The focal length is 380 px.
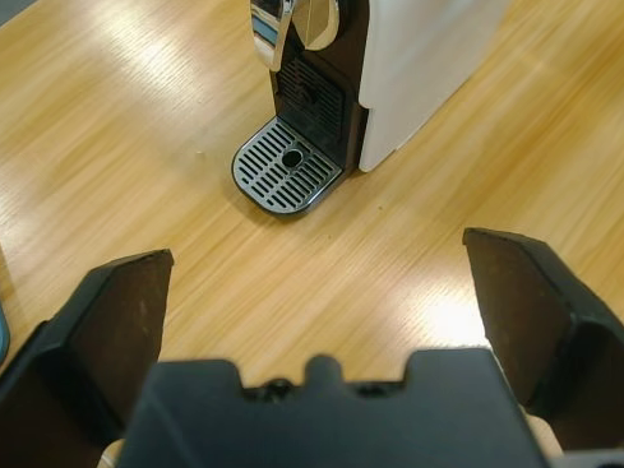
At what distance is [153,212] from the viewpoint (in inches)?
14.04

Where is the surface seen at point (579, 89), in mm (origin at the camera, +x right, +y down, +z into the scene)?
(279, -149, 410)

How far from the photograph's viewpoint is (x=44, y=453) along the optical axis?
0.066 meters

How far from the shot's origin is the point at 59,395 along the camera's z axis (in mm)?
71

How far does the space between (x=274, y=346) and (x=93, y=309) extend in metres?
0.246

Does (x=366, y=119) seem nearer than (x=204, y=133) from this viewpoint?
Yes

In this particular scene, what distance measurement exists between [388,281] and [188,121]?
25.2 centimetres

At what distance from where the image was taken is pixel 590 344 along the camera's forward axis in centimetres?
7.1

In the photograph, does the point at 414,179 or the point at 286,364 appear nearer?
the point at 286,364

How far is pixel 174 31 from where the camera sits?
435 millimetres

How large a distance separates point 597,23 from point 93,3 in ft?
1.847

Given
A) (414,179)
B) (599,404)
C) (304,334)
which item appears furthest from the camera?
(414,179)

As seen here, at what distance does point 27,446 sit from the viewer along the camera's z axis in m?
0.062

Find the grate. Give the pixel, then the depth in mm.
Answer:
(289, 170), 345 mm

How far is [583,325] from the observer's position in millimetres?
70

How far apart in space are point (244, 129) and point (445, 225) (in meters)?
0.216

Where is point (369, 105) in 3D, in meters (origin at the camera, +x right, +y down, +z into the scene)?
(0.039, -0.086, 0.267)

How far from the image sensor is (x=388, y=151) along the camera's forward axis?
36.6cm
